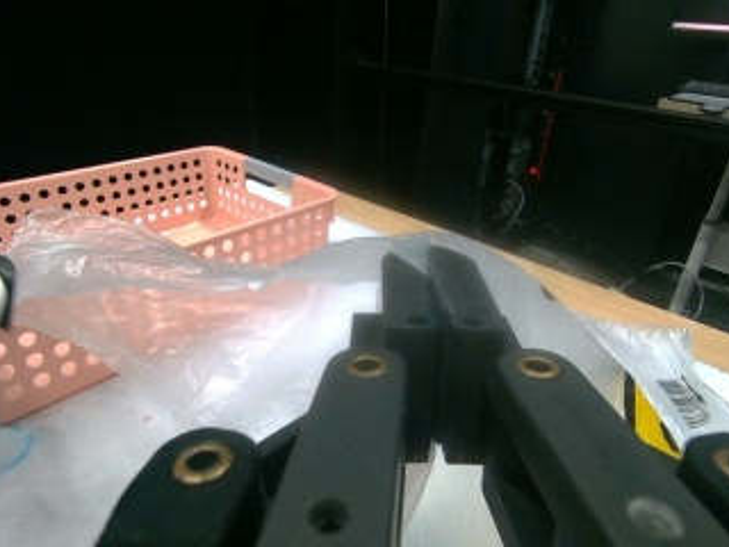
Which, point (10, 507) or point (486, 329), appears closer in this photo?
point (486, 329)

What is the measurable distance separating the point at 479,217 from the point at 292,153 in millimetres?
736

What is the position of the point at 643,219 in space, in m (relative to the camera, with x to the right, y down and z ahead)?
(0.926, -0.178, 1.598)

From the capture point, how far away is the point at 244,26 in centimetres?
131.7

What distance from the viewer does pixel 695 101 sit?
103.1cm

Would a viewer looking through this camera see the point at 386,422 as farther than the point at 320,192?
No

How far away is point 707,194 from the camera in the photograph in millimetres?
1402

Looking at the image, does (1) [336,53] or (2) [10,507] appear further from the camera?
(1) [336,53]

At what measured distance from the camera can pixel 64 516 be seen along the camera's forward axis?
0.251 m

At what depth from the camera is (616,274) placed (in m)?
1.716

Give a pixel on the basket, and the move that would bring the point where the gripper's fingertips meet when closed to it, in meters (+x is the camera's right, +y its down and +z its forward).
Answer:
[185,192], offset (-0.208, -0.095, 0.437)

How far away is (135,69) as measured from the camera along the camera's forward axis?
3.722ft

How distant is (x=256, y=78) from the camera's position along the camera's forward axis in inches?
54.96

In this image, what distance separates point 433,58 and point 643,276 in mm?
1000

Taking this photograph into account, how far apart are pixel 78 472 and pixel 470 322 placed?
27.7 centimetres

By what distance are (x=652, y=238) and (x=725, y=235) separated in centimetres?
21.7

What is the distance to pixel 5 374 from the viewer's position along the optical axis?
0.950 feet

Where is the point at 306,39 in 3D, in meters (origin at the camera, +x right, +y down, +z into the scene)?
(-0.165, -0.671, 1.426)
